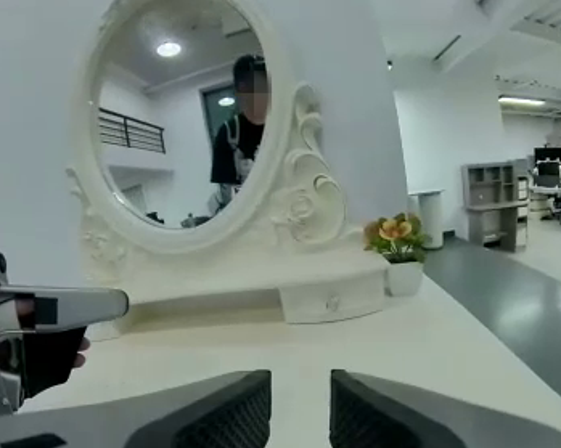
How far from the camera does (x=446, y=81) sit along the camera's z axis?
298.2 centimetres

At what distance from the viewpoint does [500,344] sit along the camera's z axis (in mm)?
210

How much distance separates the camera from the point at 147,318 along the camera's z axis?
530 mm

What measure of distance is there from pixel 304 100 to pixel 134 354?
1.859 feet

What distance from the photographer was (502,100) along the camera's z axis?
2945mm

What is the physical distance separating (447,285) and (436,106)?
272.1cm

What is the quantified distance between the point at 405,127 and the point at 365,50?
3.348 metres

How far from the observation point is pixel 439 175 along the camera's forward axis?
3.186 meters

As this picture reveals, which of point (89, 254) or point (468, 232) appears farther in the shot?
point (468, 232)

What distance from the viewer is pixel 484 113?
297.2 cm

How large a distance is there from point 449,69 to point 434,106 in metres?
0.653

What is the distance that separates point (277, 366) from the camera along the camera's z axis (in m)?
0.296

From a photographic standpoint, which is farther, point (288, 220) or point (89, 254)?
point (89, 254)

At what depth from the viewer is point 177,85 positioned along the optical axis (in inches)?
123.85

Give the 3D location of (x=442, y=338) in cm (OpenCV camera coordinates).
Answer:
(21.7, 15.0, 26.2)

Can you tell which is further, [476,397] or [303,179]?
[303,179]

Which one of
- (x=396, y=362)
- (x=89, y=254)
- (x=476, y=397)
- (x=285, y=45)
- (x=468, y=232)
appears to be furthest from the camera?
(x=468, y=232)

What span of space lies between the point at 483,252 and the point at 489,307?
1426 millimetres

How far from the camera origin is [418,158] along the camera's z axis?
320.2 centimetres

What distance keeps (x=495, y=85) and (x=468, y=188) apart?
6.175 ft

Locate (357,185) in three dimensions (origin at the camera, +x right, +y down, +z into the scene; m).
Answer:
(0.155, -0.080, 0.479)

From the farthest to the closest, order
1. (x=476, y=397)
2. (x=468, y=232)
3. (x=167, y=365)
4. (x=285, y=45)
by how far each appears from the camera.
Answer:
(x=468, y=232) > (x=285, y=45) > (x=167, y=365) > (x=476, y=397)

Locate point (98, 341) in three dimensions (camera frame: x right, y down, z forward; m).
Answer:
(-0.420, 0.254, 0.450)
